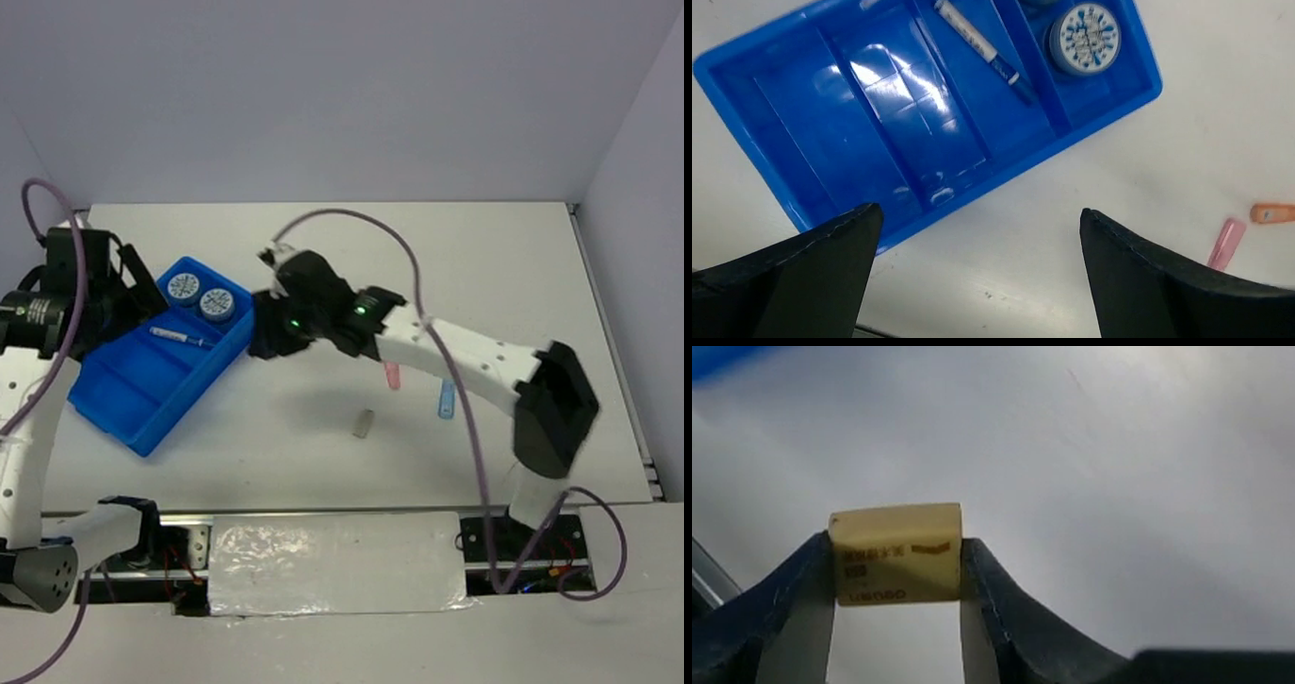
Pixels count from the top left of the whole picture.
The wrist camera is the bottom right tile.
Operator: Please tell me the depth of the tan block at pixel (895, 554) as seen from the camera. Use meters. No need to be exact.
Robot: Roughly 0.13 m.
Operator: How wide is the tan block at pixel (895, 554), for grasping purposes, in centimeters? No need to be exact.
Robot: 3 cm wide.
